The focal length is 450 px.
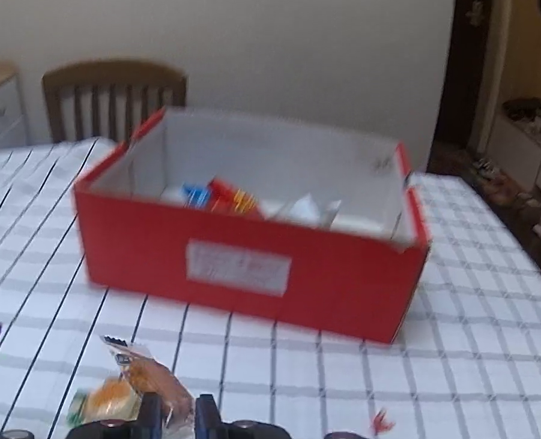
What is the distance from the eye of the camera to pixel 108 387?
259 millimetres

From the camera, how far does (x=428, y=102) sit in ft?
4.321

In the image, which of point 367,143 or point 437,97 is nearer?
point 367,143

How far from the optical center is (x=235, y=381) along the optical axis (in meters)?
0.315

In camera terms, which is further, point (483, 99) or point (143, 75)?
point (483, 99)

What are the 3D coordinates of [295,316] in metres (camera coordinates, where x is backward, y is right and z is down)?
(-0.360, 0.021, 0.078)

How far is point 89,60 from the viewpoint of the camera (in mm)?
1134

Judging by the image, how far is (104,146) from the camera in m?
0.635

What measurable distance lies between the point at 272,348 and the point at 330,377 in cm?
5.2

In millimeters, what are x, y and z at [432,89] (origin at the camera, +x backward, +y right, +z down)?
(-1294, 511, -413)

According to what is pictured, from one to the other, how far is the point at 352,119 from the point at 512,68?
6.768 feet

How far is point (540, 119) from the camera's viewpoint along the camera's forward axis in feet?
7.722

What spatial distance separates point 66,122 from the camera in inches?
48.48

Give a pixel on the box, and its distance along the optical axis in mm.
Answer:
(248, 263), 337 mm

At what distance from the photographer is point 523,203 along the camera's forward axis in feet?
7.654

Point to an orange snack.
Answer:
(155,380)

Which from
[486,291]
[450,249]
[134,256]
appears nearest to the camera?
[134,256]

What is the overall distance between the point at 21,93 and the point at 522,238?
7.739 ft

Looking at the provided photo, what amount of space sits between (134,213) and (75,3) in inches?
41.09
